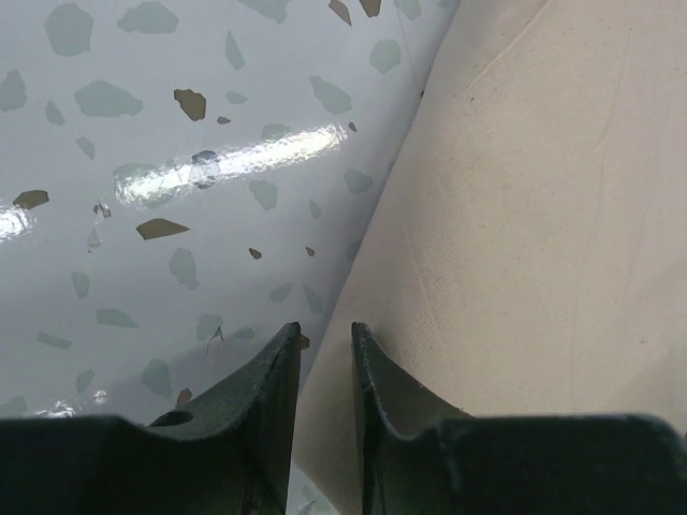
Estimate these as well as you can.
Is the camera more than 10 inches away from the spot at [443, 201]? No.
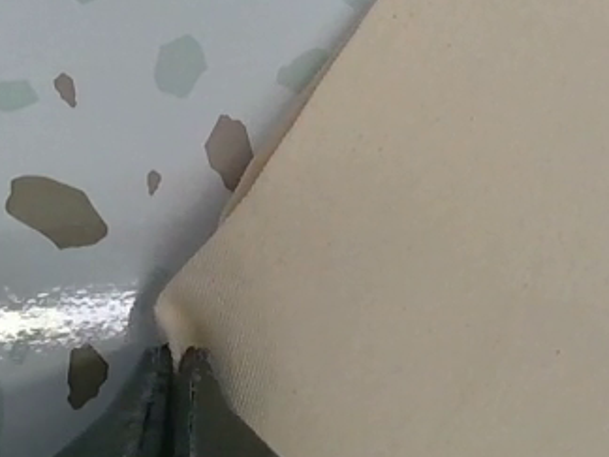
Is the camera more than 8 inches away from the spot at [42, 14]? No.
